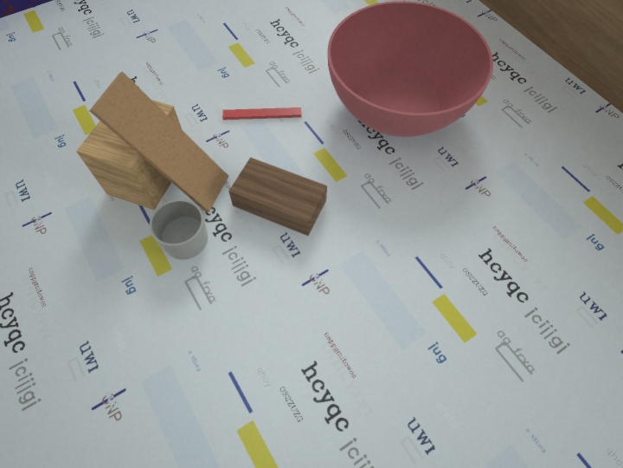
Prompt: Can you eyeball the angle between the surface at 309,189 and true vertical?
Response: 90°

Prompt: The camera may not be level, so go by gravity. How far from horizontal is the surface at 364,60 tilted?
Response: 53°

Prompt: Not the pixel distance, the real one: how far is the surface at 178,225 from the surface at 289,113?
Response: 17 cm

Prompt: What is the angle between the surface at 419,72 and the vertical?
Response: 44°

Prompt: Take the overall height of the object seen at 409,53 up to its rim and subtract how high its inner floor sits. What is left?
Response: 6 cm

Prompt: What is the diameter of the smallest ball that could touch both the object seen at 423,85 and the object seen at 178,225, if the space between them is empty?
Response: 17 cm

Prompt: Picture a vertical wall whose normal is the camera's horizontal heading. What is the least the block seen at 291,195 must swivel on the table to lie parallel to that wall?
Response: 24°

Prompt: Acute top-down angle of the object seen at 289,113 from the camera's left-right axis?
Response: 3°

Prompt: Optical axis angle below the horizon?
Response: 62°

